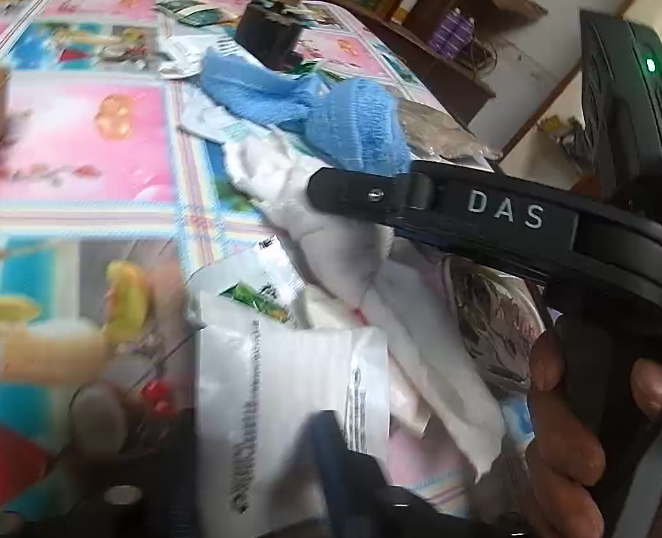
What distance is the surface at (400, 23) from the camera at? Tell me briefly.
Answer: The surface at (400, 23) lies at roughly 144.6 centimetres from the camera.
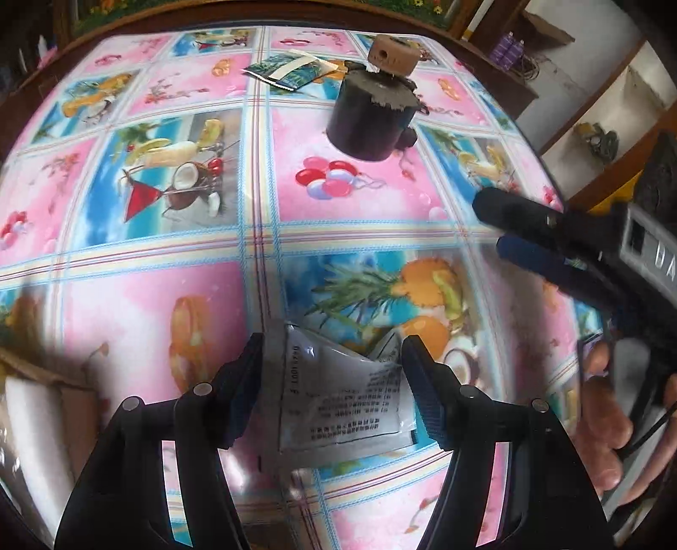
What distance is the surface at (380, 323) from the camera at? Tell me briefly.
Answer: The surface at (380, 323) lies at roughly 15.1 centimetres from the camera.
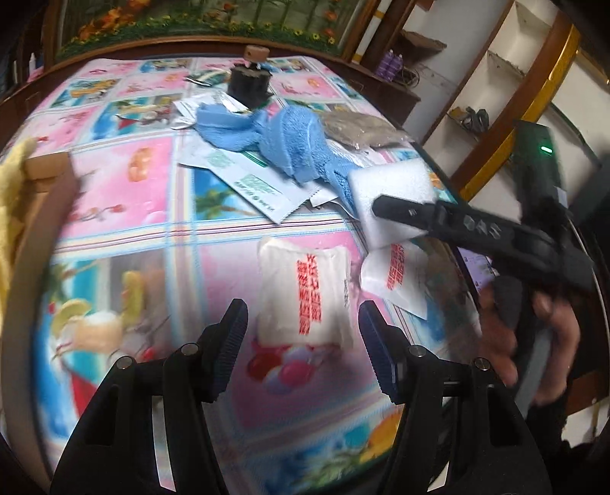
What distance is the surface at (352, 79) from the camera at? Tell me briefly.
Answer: The surface at (352, 79) lies at roughly 115.0 centimetres from the camera.
